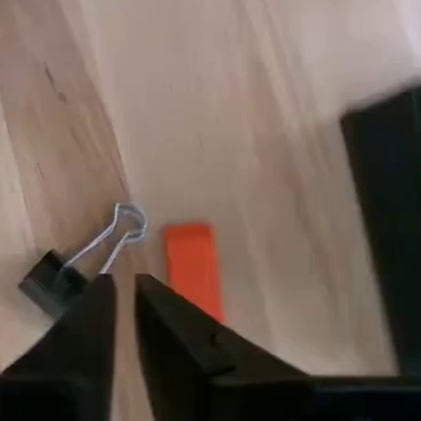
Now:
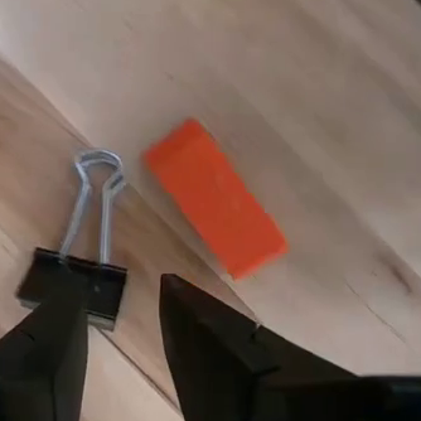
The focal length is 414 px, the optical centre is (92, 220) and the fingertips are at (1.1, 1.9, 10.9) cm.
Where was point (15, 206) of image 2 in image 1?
[52, 210]
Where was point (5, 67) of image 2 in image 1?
[103, 111]
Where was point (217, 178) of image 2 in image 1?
[205, 274]
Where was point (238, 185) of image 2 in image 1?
[215, 284]
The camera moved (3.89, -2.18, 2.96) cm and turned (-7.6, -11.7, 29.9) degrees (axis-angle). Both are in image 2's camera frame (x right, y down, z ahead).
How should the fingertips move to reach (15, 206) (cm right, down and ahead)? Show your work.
Match in image 1: (52, 210)
Lens distortion: small
With the camera's turn undone = (52, 210) rotated by (7.6, 11.7, -29.9) degrees = (119, 157)
Parallax in x = 119 - 15 = 104 px
Pixels from centre = 119 - 92 = 27 px
Depth = (focal length * move right - pixels from centre * move ahead) / parallax = (414 * 3.89 - 27 * 2.96) / 104 = (1610.46 - 79.92) / 104 = 1530.54 / 104 = 14.7 cm
Right of the camera = (x - centre x) * depth / focal length = (15 - 92) * 14.7 / 414 = -2.7 cm
Down from the camera = (y - centre y) * depth / focal length = (206 - 220) * 14.7 / 414 = -0.5 cm
From the fingertips = (right, down, depth) - fingertips = (-2.7, -0.5, 14.7) - (1.1, 1.9, 10.9) = (-3.8, -2.4, 3.8) cm
If I closed now, would that point be between the fingertips? no
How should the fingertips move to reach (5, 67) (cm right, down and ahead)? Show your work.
Match in image 1: (103, 111)
Lens distortion: small
With the camera's turn undone = (103, 111) rotated by (7.6, 11.7, -29.9) degrees = (113, 38)
Parallax in x = 113 - 5 = 108 px
Pixels from centre = 113 - 92 = 21 px
Depth = (focal length * move right - pixels from centre * move ahead) / parallax = (414 * 3.89 - 21 * 2.96) / 108 = (1610.46 - 62.16) / 108 = 1548.3 / 108 = 14.3 cm
Right of the camera = (x - centre x) * depth / focal length = (5 - 92) * 14.3 / 414 = -3.0 cm
Down from the camera = (y - centre y) * depth / focal length = (67 - 220) * 14.3 / 414 = -5.3 cm
From the fingertips = (right, down, depth) - fingertips = (-3.0, -5.3, 14.3) - (1.1, 1.9, 10.9) = (-4.1, -7.2, 3.4) cm
If I closed now, would that point be between the fingertips? no
